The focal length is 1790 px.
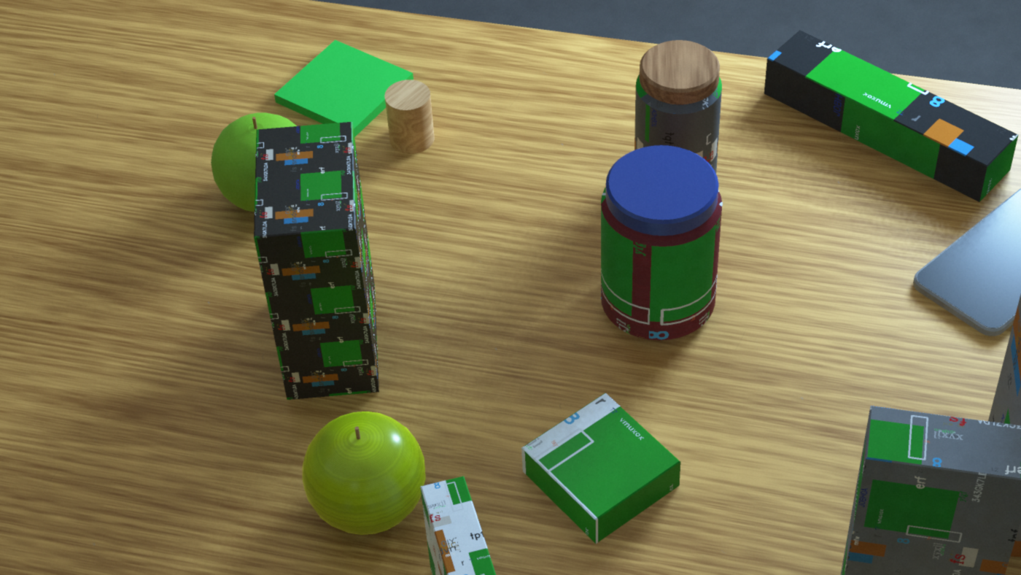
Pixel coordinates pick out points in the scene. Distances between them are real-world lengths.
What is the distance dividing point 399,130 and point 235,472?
0.326 metres

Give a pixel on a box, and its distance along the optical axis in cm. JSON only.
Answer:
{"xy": [601, 467], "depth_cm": 115.9}

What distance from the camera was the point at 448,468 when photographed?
1198mm

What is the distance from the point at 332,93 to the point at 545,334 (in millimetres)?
307

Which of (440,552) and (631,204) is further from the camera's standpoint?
(631,204)

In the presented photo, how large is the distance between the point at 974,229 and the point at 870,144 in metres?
0.117

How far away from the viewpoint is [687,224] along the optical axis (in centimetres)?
118.3

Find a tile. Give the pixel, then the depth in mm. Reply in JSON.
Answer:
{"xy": [341, 87], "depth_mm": 1451}

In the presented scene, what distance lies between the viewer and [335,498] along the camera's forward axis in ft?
3.668

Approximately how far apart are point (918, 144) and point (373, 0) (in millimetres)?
1757

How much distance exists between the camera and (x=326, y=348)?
120.5 cm

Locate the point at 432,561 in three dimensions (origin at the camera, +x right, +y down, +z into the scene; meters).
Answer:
(-0.048, 0.170, 1.113)

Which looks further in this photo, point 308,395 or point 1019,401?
point 308,395

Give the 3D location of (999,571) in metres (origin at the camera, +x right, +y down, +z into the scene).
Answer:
(0.280, 0.163, 1.024)

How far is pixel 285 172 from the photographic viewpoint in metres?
1.161

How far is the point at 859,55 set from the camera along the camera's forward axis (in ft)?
9.336

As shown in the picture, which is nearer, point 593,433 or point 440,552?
point 440,552

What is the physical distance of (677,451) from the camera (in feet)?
3.938

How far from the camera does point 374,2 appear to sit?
117.39 inches
